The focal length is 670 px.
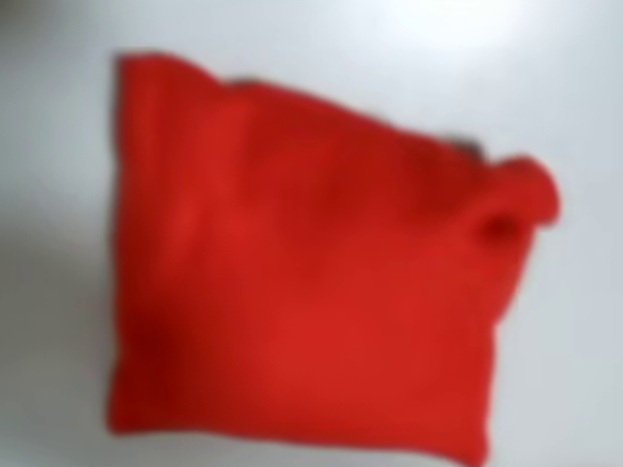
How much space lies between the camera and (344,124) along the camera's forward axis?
153mm

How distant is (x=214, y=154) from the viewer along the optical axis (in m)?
0.15

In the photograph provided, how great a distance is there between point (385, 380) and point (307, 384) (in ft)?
0.07

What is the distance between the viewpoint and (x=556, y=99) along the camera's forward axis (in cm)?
16.3

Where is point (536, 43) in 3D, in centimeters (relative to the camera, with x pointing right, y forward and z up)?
(5.0, 15.7, 4.2)

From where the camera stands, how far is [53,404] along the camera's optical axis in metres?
0.18

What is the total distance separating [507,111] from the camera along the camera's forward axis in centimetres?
16.3

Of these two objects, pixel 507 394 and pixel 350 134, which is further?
pixel 507 394

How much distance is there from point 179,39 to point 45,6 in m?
0.03

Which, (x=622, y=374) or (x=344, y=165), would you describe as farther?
(x=622, y=374)

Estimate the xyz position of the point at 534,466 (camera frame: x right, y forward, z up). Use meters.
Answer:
(0.069, 0.210, -0.072)

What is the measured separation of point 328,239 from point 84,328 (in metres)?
0.07

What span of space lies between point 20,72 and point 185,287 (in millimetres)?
60

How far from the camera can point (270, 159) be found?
15.2cm

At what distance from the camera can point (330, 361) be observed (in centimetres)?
16.7

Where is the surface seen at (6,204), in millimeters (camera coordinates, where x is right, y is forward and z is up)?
(-73, 159, 7)

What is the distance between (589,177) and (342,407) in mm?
84

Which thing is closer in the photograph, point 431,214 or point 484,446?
point 431,214

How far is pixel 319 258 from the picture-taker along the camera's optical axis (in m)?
0.16

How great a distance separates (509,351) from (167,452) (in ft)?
0.34

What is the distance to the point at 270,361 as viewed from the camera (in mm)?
165
